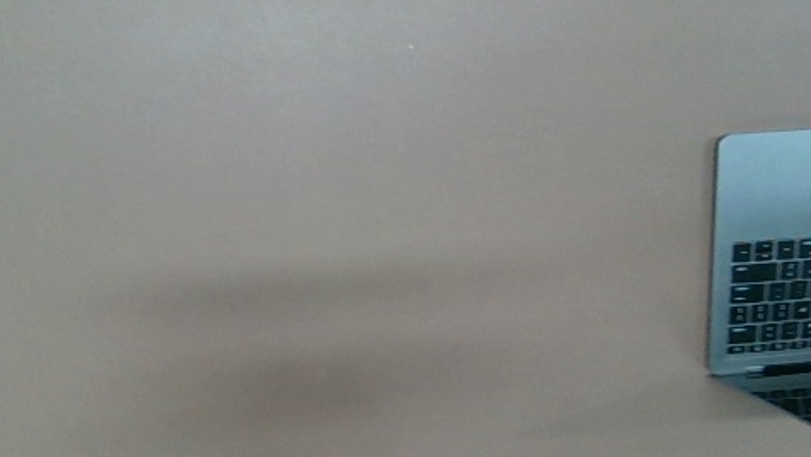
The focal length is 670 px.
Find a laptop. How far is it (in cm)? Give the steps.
Pixel: (803, 252)
Edges: (802, 130), (802, 418)
Apparent size = 418 − 130 = 288 px
Physical size ≈ 23.2 cm
Depth = focal length × physical size / apparent size = 670 × 23.2 / 288 = 54.0 cm
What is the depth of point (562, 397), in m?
0.583
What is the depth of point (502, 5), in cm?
51.5
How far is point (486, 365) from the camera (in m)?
0.574
